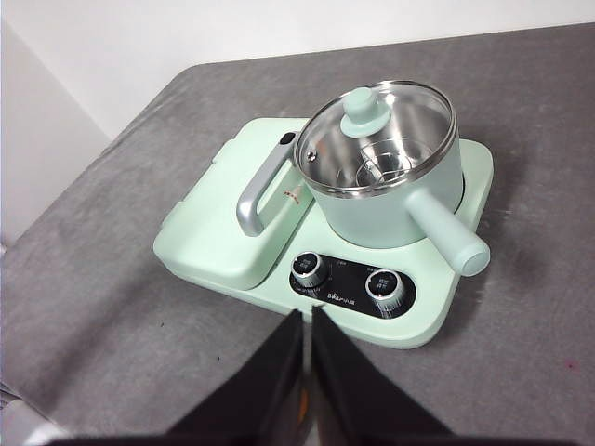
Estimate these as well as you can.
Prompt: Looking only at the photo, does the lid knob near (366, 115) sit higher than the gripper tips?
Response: yes

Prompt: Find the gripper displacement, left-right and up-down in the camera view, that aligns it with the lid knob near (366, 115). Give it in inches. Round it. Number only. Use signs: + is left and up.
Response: [-2, +1]

